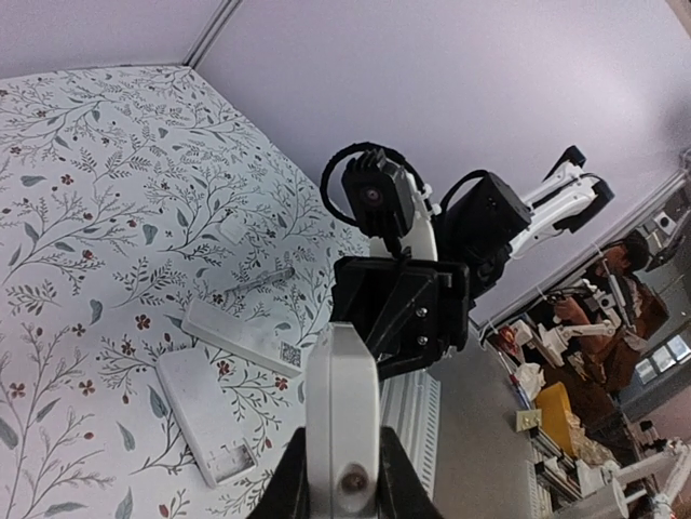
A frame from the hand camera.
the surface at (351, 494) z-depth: 2.6 inches
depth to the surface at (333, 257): 25.8 inches
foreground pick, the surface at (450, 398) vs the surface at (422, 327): the surface at (422, 327)
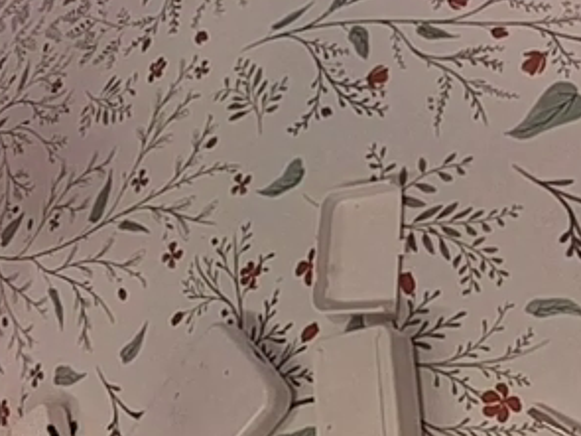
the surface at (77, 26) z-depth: 20.4 inches
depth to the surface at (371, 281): 10.8 inches
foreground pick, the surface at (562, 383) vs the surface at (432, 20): the surface at (562, 383)
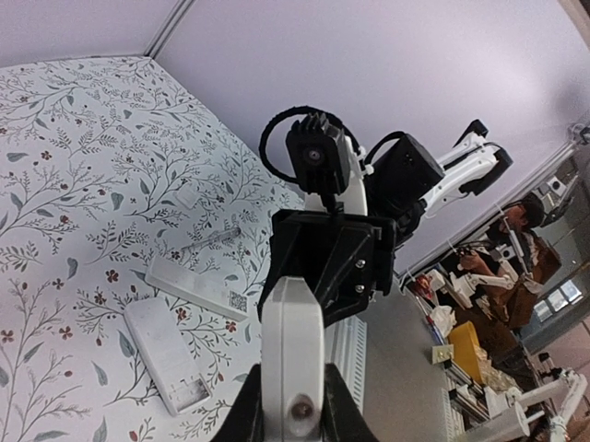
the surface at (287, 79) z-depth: 29.5 inches
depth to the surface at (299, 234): 8.9 inches
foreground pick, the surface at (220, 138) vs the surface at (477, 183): the surface at (477, 183)
